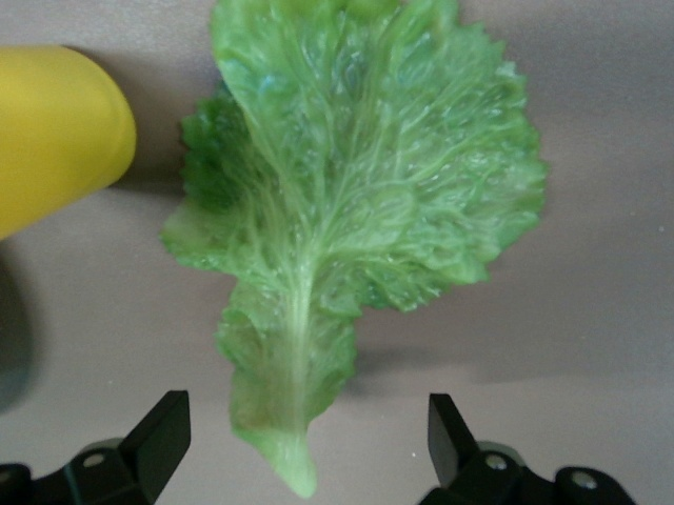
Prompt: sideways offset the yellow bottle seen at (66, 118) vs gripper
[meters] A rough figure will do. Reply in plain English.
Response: The lateral offset of the yellow bottle seen at (66, 118) from the gripper fingertips is 0.06 m to the left.

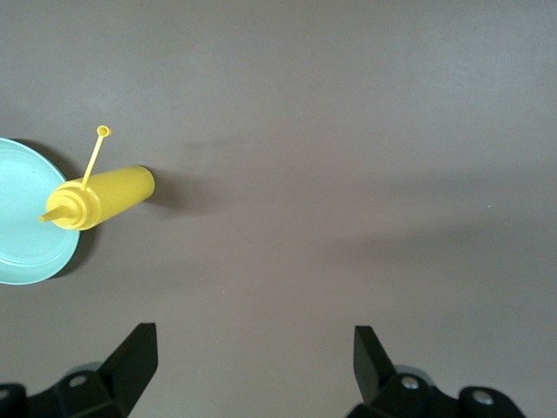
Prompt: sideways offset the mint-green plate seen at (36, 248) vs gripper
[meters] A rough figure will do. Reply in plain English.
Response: The lateral offset of the mint-green plate seen at (36, 248) from the gripper fingertips is 0.33 m to the left.

